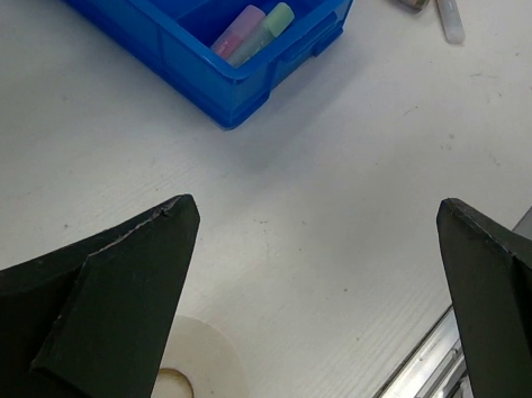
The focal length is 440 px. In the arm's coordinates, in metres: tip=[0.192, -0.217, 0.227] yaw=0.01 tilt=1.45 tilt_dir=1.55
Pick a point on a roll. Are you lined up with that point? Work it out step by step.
Roll: at (205, 378)
Spot straight below the gripper: (247, 329)
Gap right in the image ≈ -0.025 m
Gap up in the image ≈ -0.034 m
Image right, in the arm's axes = (cos(yaw), sin(yaw)) = (cos(0.01), sin(0.01)) = (1.000, 0.010)
Image up, in the arm's axes = (-sin(yaw), cos(yaw)) = (-0.010, 1.000)
Move = gap right × image right + gap up × image up = -0.025 × (1.000, 0.010) + (-0.034) × (-0.010, 1.000) = (-0.025, -0.034) m
New position = tip + move = (0.192, -0.217) + (-0.025, -0.034) = (0.167, -0.251) m
Length of the move = √((-0.025)² + (-0.034)²) = 0.042 m
Lined up (within 0.02 m)? 0.042 ≥ 0.02, so no
